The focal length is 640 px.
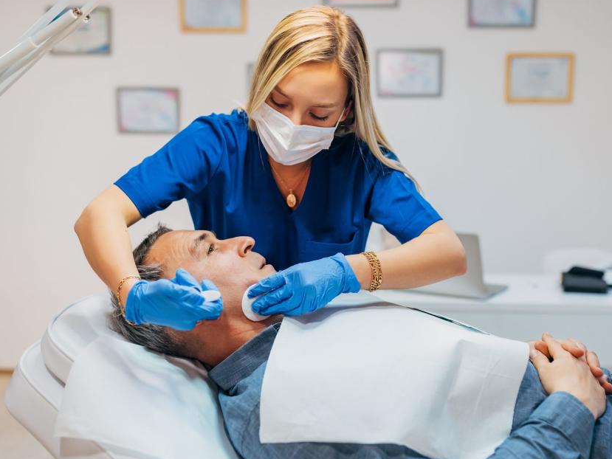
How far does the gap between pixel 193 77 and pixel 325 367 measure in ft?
9.18

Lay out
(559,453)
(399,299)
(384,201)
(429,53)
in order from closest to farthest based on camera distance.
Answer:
1. (559,453)
2. (384,201)
3. (399,299)
4. (429,53)

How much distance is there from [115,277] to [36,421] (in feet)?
1.03

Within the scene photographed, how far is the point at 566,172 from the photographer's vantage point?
3.54 m

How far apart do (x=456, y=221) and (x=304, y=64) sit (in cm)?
247

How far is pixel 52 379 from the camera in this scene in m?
1.21

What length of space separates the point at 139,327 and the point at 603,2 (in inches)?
126

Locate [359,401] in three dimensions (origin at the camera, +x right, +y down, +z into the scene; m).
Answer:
(0.08, 0.27, 1.00)

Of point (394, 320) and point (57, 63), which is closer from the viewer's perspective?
point (394, 320)

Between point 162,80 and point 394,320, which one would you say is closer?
point 394,320

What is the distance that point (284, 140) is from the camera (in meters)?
1.38

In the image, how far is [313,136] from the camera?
140cm

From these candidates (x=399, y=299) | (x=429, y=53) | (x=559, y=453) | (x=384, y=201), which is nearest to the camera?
(x=559, y=453)

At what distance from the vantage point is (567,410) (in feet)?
3.52

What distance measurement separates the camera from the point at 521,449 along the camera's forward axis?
101 centimetres

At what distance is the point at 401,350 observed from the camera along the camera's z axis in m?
1.07

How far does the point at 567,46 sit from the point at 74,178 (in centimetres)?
280

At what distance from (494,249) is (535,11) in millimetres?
1296

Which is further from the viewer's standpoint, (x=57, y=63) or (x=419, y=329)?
(x=57, y=63)

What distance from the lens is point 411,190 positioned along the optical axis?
1451 mm

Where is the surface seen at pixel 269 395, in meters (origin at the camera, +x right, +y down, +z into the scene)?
(-0.06, 0.26, 1.02)

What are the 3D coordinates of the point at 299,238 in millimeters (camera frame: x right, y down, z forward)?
(-15, 22, 1495)

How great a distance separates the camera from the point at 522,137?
353 cm
